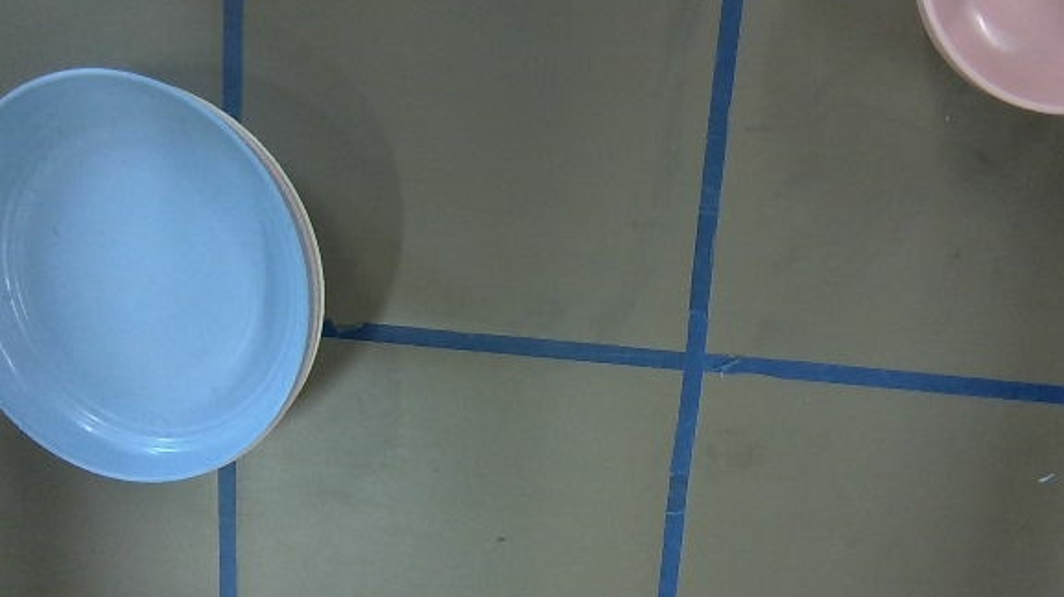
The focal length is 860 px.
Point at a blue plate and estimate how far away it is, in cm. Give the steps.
Pixel: (161, 279)
Edge pixels: (161, 83), (161, 479)
Size in the image = 479 - 83 = 396 px
Physical size ≈ 19.7 cm
Distance from the camera = focal length × physical size / size in the image = 860 × 19.7 / 396 = 42.8 cm
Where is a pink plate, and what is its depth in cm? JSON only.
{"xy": [1052, 6], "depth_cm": 39.5}
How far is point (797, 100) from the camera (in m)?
0.42
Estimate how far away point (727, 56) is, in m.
0.42
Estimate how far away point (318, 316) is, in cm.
42.3
